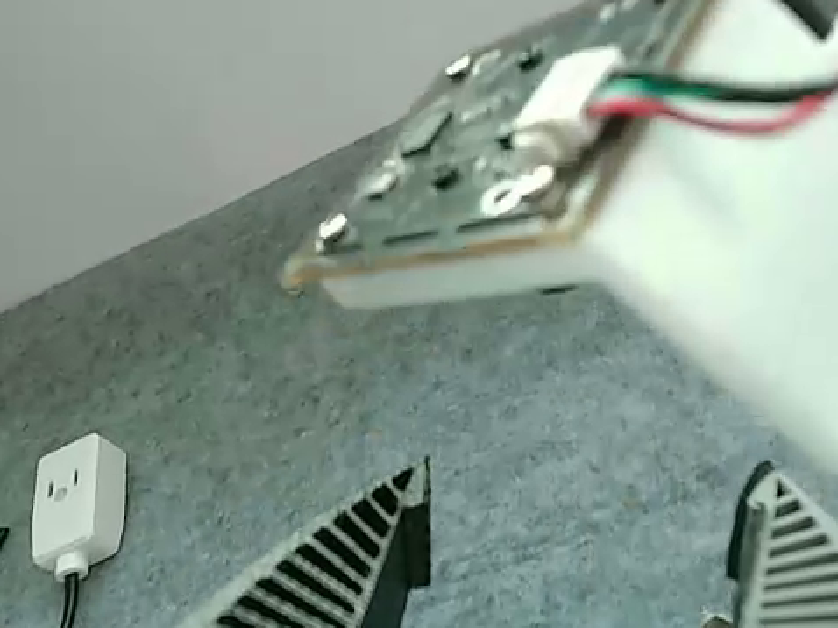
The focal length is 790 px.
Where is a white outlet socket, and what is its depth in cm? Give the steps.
Pixel: (78, 492)
Edges: (32, 503), (125, 510)
Size in pixels = sqrt((125 - 32)^2 + (510 - 503)^2) = 93 px
Actual size: about 3.7 cm
Distance = focal length * actual size / size in pixels = 790 * 3.7 / 93 = 31.4 cm
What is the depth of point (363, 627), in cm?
9.8
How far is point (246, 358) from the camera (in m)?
0.340
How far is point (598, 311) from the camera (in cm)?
27.7
